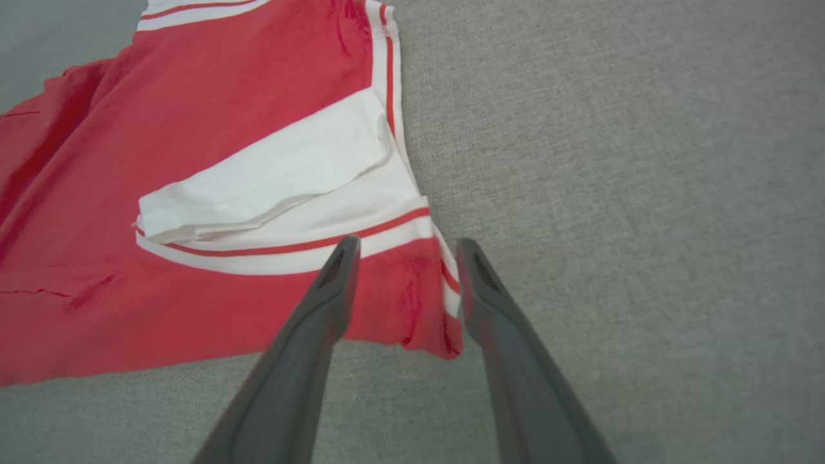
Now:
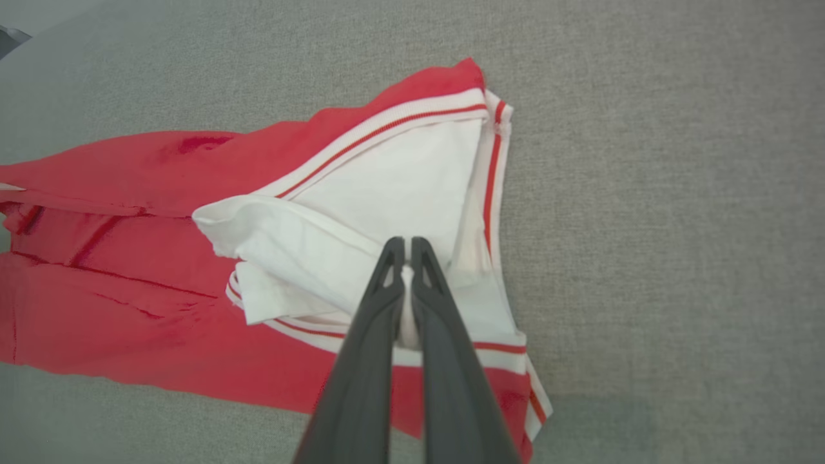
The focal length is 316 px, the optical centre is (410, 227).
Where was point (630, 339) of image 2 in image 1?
[546, 193]
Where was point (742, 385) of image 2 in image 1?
[665, 211]
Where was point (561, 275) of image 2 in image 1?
[469, 151]
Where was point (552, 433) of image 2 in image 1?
hidden
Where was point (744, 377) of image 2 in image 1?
[664, 203]
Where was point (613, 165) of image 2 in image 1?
[498, 47]
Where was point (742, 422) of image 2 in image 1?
[677, 247]
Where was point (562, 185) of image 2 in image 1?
[456, 74]
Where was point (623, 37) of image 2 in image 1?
out of view
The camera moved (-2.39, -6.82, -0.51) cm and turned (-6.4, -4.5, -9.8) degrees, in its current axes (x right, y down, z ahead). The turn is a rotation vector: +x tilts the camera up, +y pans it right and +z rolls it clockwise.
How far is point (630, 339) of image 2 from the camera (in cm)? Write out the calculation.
Same point in image 1: (546, 193)
Lens distortion: small
With the camera's turn undone = (546, 193) rotated by (6.4, 4.5, 9.8) degrees = (586, 182)
Disparity in y = 182 - 339 = -157 px
Pixels from centre = 182 - 227 = -45 px
Depth = (focal length × move down - pixels from centre × move ahead) / disparity = (316 × (-6.82) - (-45) × (-0.51)) / (-157) = (-2155.12 - 22.95) / (-157) = -2178.07 / (-157) = 13.9 cm
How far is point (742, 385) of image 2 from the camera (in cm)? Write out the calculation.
Same point in image 1: (665, 211)
Lens distortion: too large to triangulate
Estimated depth ≈ 12.4 cm
